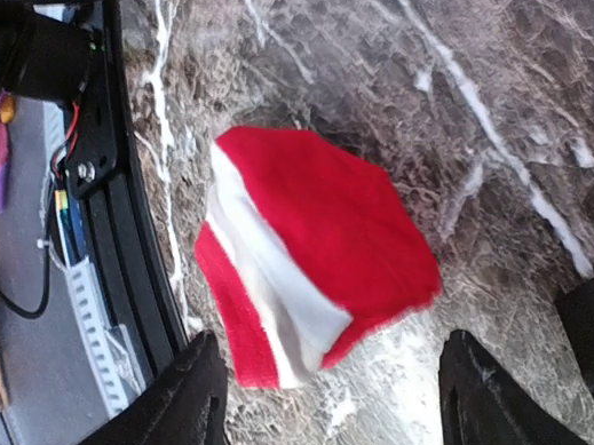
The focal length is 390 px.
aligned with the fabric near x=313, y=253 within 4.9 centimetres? Yes.
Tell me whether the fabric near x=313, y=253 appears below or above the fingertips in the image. Above.
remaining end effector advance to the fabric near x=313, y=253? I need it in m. 0.021
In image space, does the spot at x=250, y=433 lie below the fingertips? Yes.
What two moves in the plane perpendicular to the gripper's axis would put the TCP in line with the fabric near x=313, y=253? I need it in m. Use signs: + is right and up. [-0.005, 0.024]
